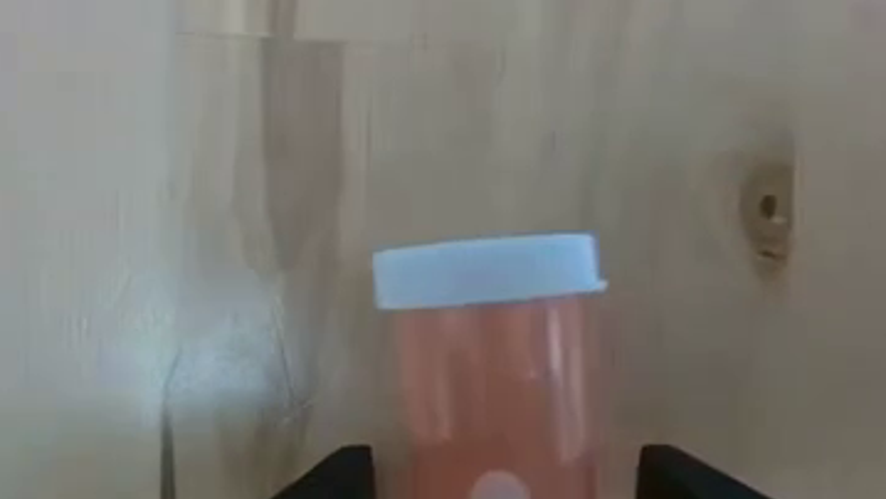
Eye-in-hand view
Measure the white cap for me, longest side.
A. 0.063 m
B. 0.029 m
B.
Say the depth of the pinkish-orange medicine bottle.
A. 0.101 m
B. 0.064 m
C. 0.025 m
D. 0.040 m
A.
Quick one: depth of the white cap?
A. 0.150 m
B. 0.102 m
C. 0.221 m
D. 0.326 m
B.
